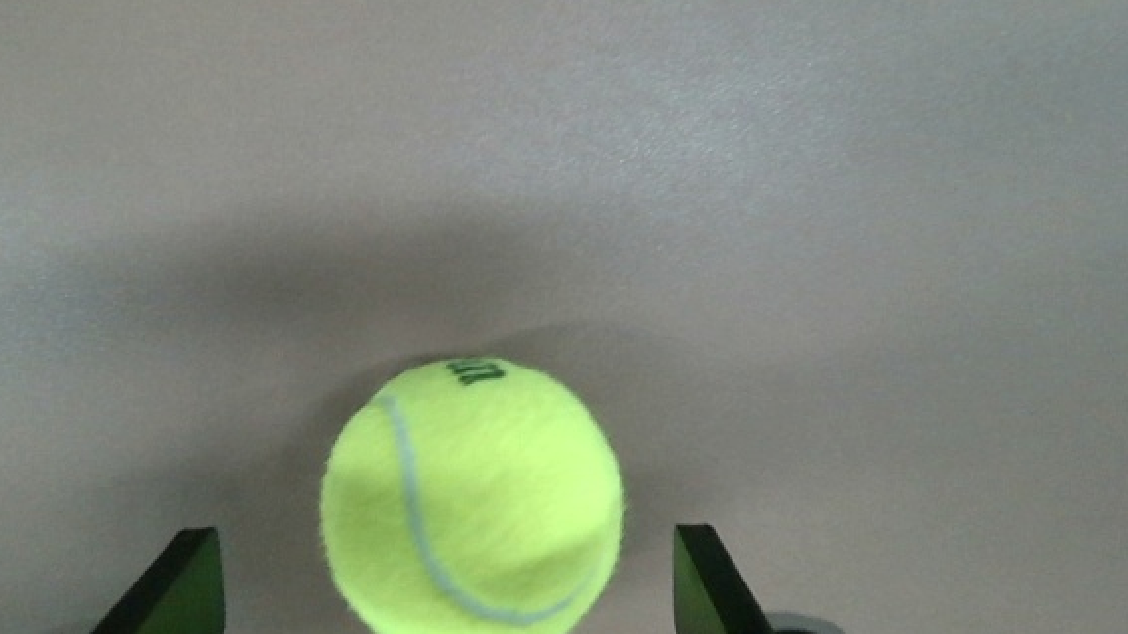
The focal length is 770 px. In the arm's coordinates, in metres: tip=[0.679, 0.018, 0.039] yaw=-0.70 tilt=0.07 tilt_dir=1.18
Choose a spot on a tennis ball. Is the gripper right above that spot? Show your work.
Tennis ball: pixel (474, 504)
Going straight down, the gripper lands at: (447, 539)
Gap right in the image ≈ 0.006 m
Gap up in the image ≈ 0.014 m
Image right, in the arm's axes = (cos(yaw), sin(yaw)) = (cos(-0.70), sin(-0.70)) = (0.765, -0.644)
Image up, in the arm's axes = (-sin(yaw), cos(yaw)) = (0.644, 0.765)
Move = gap right × image right + gap up × image up = 0.006 × (0.765, -0.644) + 0.014 × (0.644, 0.765) = (0.014, 0.007) m
Target = tip + move = (0.679, 0.018) + (0.014, 0.007) = (0.693, 0.025) m
Length of the move = √(0.014² + 0.007²) = 0.016 m
Lined up (within 0.02 m)? 0.016 < 0.02, so yes
